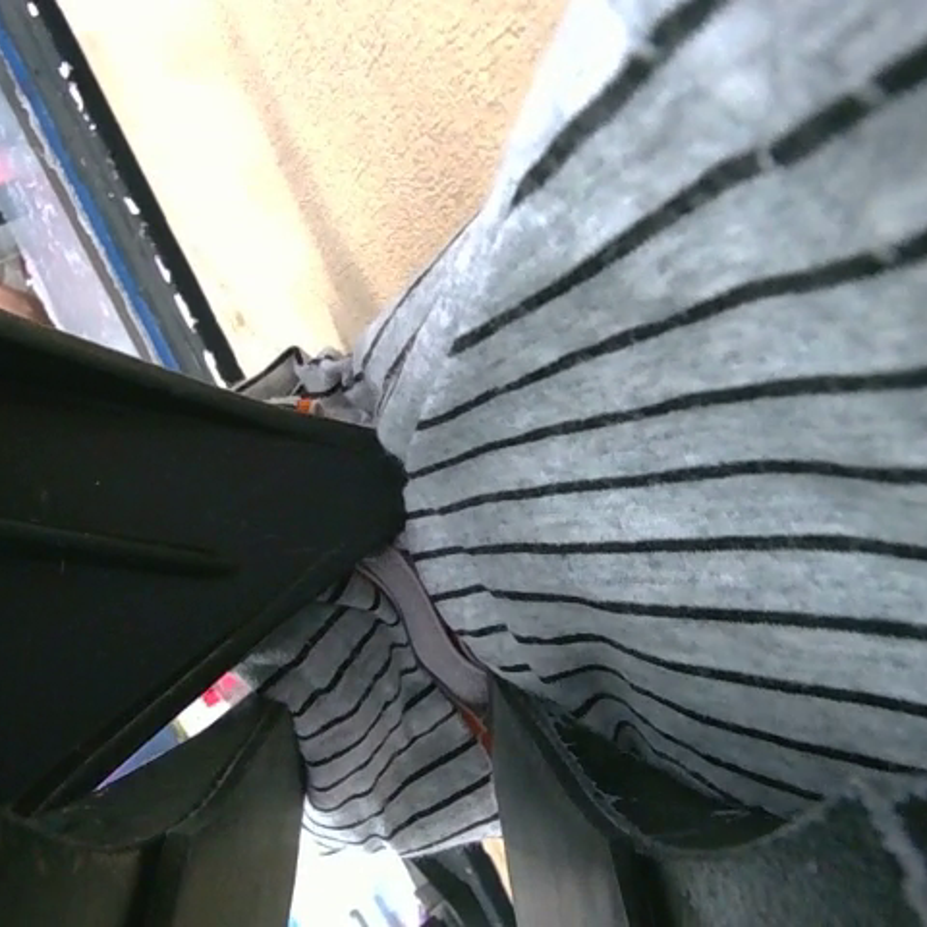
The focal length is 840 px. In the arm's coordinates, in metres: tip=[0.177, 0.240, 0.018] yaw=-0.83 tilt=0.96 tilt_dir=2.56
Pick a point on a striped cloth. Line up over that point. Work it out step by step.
Striped cloth: at (785, 385)
Spot straight below the gripper: (403, 680)
Error right in the image: about 0.030 m
Error up in the image: about 0.094 m
Image right, in the arm's axes = (cos(yaw), sin(yaw)) = (cos(-0.83), sin(-0.83)) = (0.675, -0.738)
Image up, in the arm's axes = (-sin(yaw), cos(yaw)) = (0.738, 0.675)
Move = error right * image right + error up * image up = 0.030 * (0.675, -0.738) + 0.094 * (0.738, 0.675) = (0.090, 0.041) m
New position = tip + move = (0.177, 0.240) + (0.090, 0.041) = (0.267, 0.281) m
Length of the move = sqrt(0.090^2 + 0.041^2) = 0.099 m
Lined up already (within 0.02 m)? 0.099 >= 0.02, so no
